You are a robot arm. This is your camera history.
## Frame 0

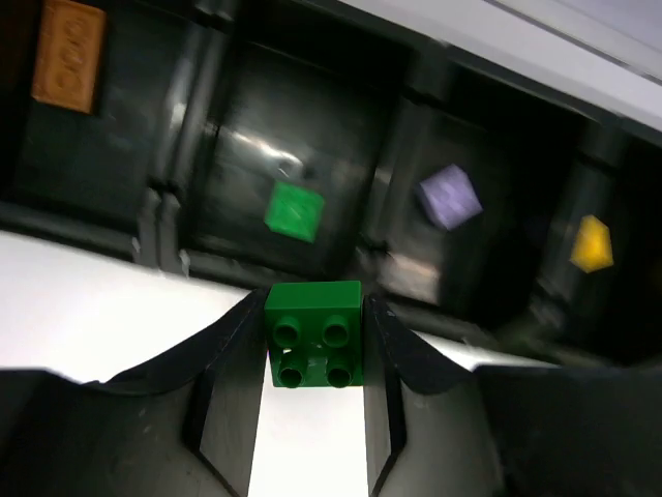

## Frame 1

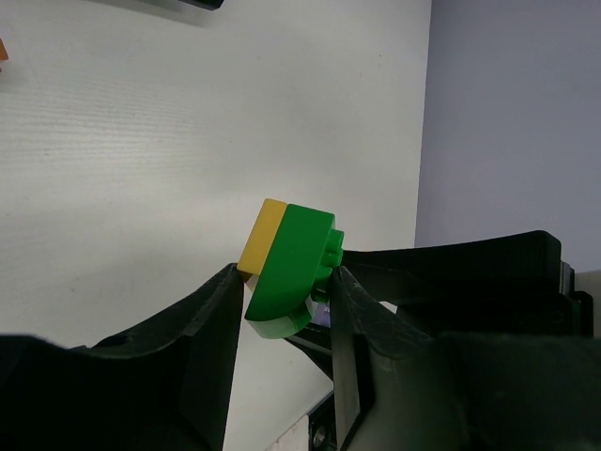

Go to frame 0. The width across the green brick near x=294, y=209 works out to 3.6 centimetres.
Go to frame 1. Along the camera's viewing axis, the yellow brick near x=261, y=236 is 13.7 centimetres out.
